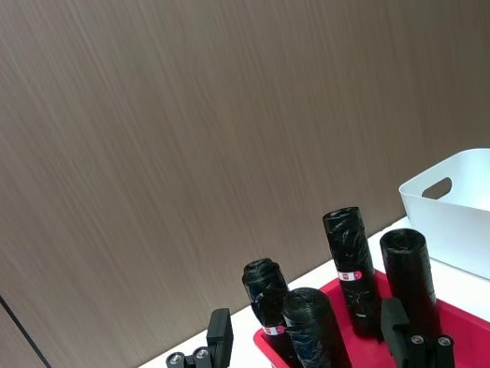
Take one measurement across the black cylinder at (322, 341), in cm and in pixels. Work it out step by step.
Actual span ≈ 4.0 cm
Edges: (296, 351), (341, 335)
Apparent span = sqrt((341 - 296)^2 + (351 - 335)^2) = 48 px
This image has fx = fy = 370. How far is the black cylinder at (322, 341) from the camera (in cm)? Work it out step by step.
Depth = focal length * actual span / apparent span = 370 * 4.0 / 48 = 30.8 cm
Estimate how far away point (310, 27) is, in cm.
57.8
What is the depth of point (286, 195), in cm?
61.2
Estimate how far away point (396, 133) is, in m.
0.693
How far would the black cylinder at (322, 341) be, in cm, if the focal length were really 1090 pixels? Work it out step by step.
Depth = focal length * actual span / apparent span = 1090 * 4.0 / 48 = 90.8 cm
